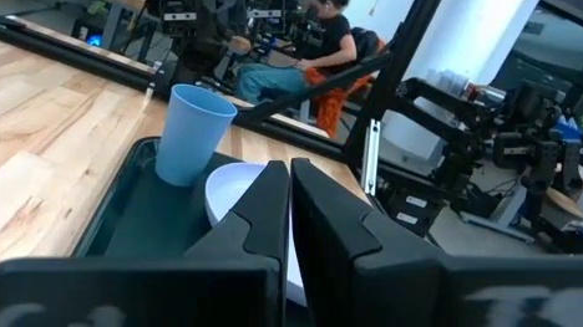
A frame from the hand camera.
### Am I right that the cup @ (x=201, y=113) is wider than 9 cm? (Y/N)
N.

### Next: overall length of the cup @ (x=201, y=113). Answer in cm.
12.3 cm.

### Looking at this photo, what's the depth of the cup @ (x=201, y=113) in cm?
45.0 cm.

